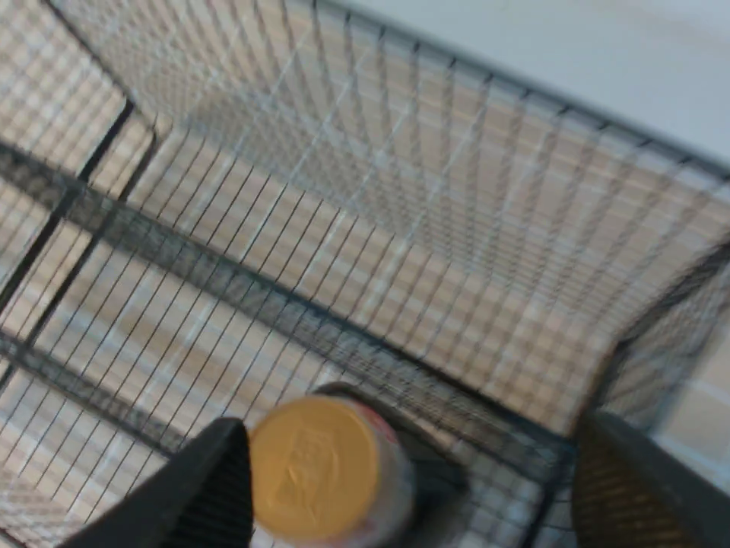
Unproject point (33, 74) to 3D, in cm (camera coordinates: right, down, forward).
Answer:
(-26.5, -16.0, 56.7)

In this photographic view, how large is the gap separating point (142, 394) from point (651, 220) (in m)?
0.35

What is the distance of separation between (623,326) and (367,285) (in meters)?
0.17

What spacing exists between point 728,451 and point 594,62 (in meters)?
0.24

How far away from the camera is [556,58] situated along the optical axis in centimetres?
40.1

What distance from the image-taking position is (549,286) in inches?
17.58

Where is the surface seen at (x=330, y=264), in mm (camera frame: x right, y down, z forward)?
(-24, -7, 476)

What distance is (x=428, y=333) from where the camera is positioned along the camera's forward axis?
17.78 inches

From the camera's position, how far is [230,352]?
1.536 ft

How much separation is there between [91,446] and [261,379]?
122 millimetres

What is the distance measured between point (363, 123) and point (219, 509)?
40.1 centimetres

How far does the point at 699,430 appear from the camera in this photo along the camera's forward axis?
1.342ft

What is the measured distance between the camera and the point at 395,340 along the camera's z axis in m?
0.45

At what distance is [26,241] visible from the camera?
520 mm

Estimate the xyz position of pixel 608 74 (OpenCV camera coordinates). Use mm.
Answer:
(138, -113, 391)

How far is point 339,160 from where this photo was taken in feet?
1.58

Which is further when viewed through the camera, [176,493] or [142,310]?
[142,310]

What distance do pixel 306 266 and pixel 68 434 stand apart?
0.640ft

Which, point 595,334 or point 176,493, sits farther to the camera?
point 595,334

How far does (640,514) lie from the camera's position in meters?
0.09

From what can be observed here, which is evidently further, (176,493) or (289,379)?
(289,379)
